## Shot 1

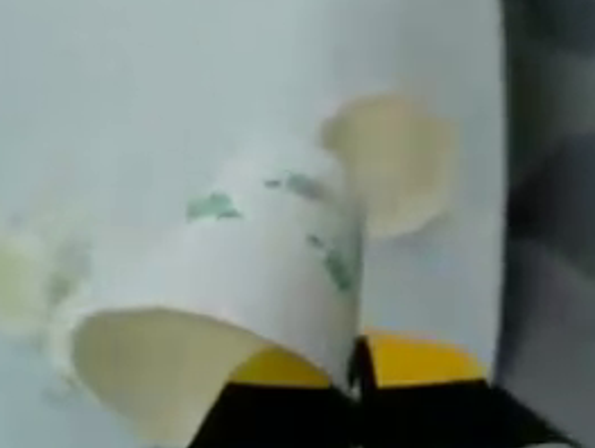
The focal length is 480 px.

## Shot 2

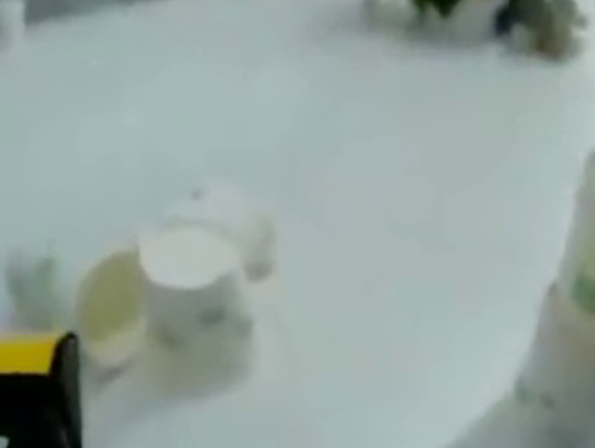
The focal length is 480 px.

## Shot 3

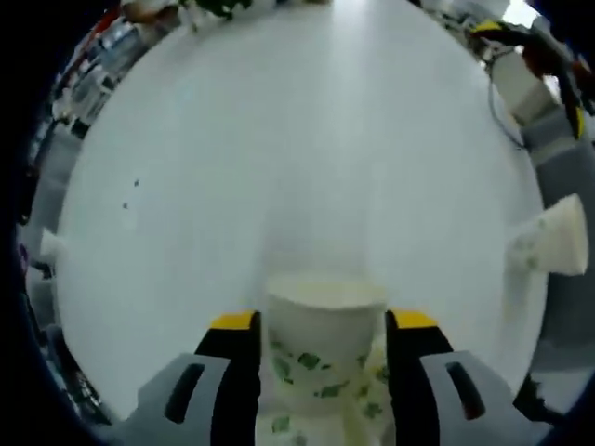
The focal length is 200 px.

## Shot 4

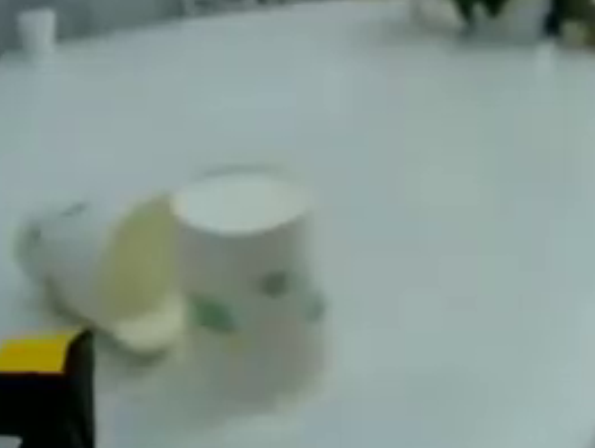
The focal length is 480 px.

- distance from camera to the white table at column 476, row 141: 42 cm
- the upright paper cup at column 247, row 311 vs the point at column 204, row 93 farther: The point at column 204, row 93
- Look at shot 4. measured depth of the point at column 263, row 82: 60 cm
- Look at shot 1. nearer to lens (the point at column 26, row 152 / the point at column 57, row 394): The point at column 26, row 152
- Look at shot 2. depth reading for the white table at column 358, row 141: 56 cm
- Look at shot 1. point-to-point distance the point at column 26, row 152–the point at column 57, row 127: 4 cm
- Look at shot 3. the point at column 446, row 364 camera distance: 5 cm
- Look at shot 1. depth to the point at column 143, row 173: 32 cm
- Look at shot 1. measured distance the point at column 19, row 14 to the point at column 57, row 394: 34 cm
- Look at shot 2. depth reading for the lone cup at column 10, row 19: 80 cm
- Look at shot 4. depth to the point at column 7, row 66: 80 cm
